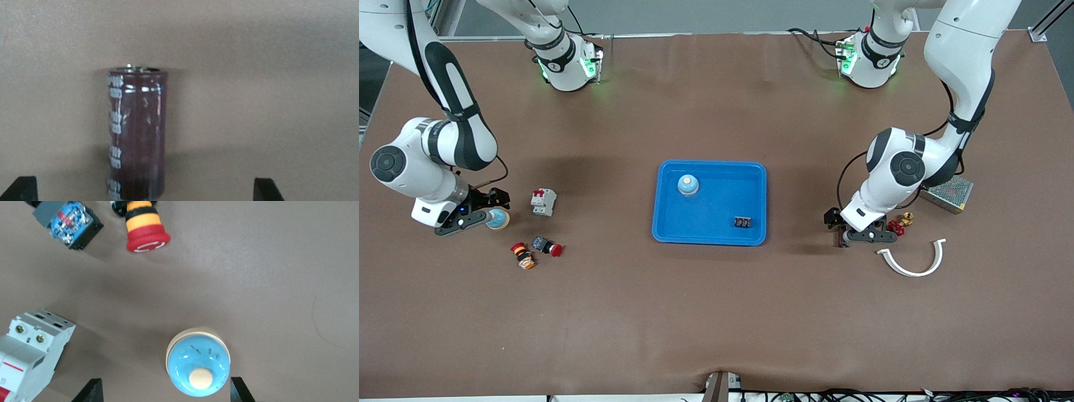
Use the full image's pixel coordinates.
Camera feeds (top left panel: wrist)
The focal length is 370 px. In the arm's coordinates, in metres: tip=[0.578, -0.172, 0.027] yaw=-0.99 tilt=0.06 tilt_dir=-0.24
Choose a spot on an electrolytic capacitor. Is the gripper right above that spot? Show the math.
Electrolytic capacitor: at (138, 134)
Going straight down, the gripper lands at: (145, 194)
Offset right in the image ≈ -0.003 m
Offset up in the image ≈ 0.028 m
Image right, in the arm's axes = (cos(yaw), sin(yaw)) = (cos(-0.99), sin(-0.99)) = (0.549, -0.836)
Image up, in the arm's axes = (-sin(yaw), cos(yaw)) = (0.836, 0.549)
Move = offset right * image right + offset up * image up = -0.003 * (0.549, -0.836) + 0.028 * (0.836, 0.549) = (0.022, 0.018) m
New position = tip + move = (0.578, -0.172) + (0.022, 0.018) = (0.600, -0.154) m
Distance to move = sqrt(0.022^2 + 0.018^2) = 0.028 m
Lined up (within 0.02 m)? 0.028 >= 0.02, so no
